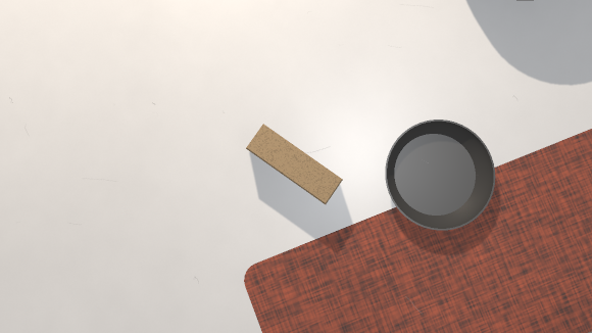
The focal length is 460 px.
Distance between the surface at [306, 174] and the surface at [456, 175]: 9.9 centimetres
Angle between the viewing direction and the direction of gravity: 2°
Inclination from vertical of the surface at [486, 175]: 34°
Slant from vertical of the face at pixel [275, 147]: 90°
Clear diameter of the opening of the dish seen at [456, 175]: 6.6 centimetres
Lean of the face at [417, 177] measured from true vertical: 90°
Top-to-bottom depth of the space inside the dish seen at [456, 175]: 1.0 centimetres
